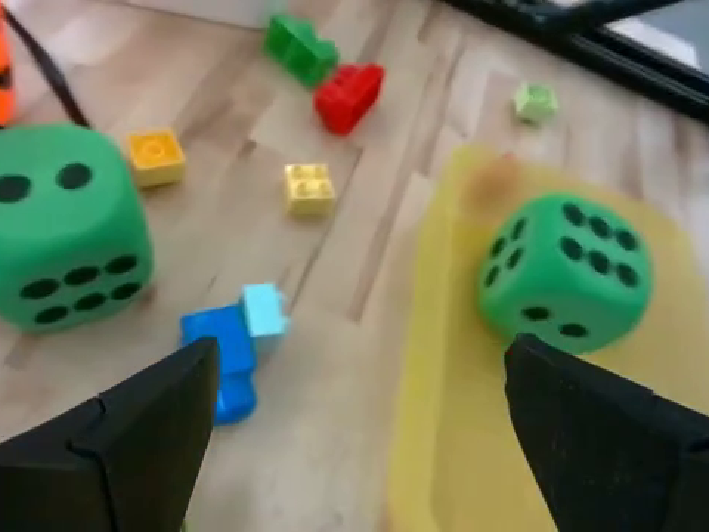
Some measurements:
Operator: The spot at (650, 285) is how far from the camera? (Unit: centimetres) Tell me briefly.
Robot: The spot at (650, 285) sits about 30.2 cm away.
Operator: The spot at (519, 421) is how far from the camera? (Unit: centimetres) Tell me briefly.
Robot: The spot at (519, 421) sits about 9.9 cm away.
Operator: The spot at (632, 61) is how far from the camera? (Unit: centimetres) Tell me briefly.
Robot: The spot at (632, 61) sits about 59.9 cm away.
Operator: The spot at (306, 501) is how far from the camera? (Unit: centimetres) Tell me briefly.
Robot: The spot at (306, 501) sits about 25.4 cm away.
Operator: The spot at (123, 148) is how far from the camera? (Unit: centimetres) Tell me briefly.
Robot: The spot at (123, 148) sits about 33.0 cm away.
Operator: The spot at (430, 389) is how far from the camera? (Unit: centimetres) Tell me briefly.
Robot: The spot at (430, 389) sits about 31.0 cm away.
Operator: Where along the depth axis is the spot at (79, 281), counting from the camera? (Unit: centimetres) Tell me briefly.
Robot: 22.4 cm from the camera.
